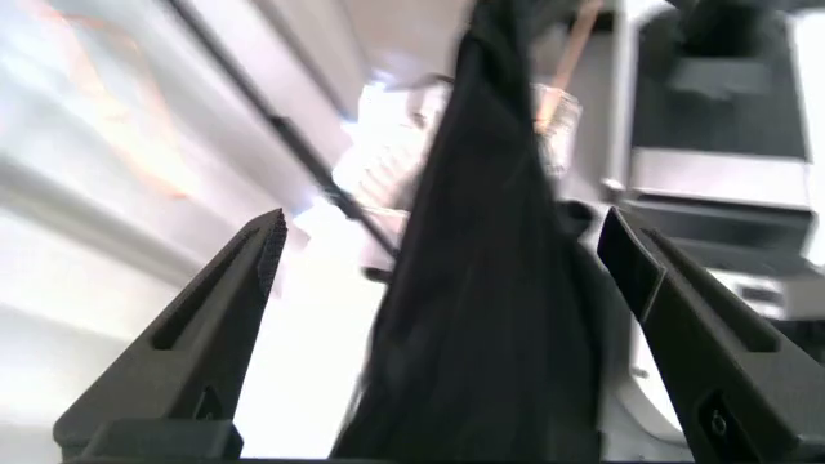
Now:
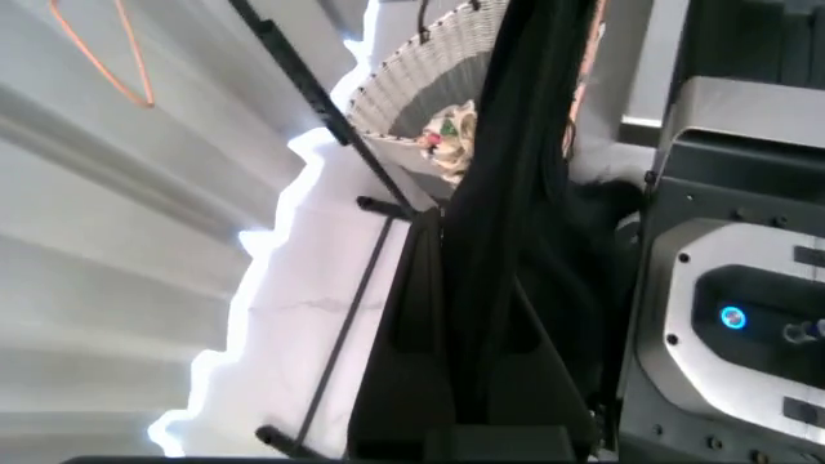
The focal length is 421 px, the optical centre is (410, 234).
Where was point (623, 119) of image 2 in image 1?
[608, 184]
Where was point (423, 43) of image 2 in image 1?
[419, 126]
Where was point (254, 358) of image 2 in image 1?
[263, 435]
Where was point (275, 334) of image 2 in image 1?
[284, 408]
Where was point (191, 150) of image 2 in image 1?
[208, 229]
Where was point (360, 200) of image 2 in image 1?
[367, 271]
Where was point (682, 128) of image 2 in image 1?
[634, 191]
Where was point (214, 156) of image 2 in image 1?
[229, 235]
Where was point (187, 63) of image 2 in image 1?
[208, 153]
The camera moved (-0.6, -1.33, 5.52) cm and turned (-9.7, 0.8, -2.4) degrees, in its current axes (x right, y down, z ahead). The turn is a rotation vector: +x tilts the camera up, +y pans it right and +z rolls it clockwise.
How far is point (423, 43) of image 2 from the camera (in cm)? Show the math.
Same point in image 1: (419, 126)
Lens distortion: small
With the camera's turn undone = (419, 126) rotated by (9.7, -0.8, 2.4) degrees = (420, 46)
Disparity in x = 420 − 423 = -3 px, too small to triangulate
Depth by eye ≈ 91.0 cm
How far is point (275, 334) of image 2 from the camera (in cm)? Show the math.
Same point in image 1: (284, 408)
Lens distortion: small
With the camera's turn undone = (284, 408) rotated by (9.7, -0.8, 2.4) degrees = (279, 325)
Disparity in y = 325 − 334 = -9 px, too small to triangulate
Depth by eye ≈ 123.4 cm
